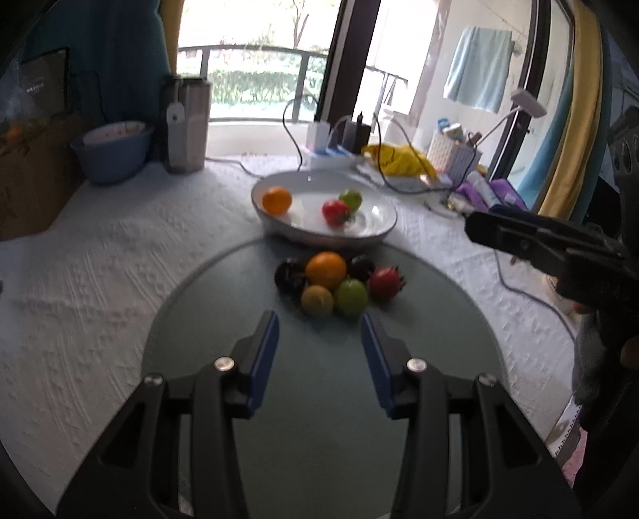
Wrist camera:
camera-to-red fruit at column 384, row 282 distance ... 203 mm
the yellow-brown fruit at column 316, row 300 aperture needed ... 26 mm
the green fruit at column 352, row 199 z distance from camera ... 297 mm
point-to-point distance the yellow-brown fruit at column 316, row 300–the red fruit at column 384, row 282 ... 63 mm
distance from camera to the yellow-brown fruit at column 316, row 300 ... 179 mm
